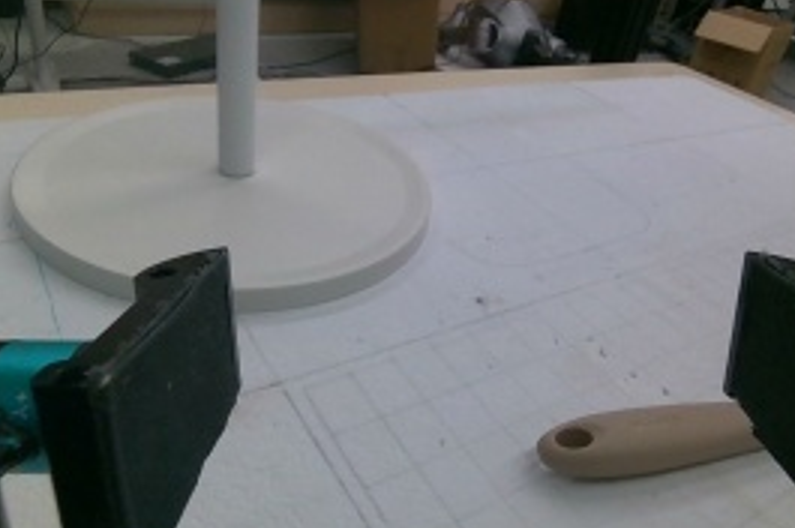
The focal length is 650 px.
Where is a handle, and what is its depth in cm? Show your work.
Position in the image: (643, 442)
Opposite edges: (646, 410), (651, 473)
Apparent size = sqrt((651 - 646)^2 + (473 - 410)^2) = 63 px
True size ≈ 2.2 cm
Depth = focal length * true size / apparent size = 650 * 2.2 / 63 = 22.7 cm
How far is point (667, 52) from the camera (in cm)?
338.6
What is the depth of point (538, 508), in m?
0.216
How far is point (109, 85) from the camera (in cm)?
204.2
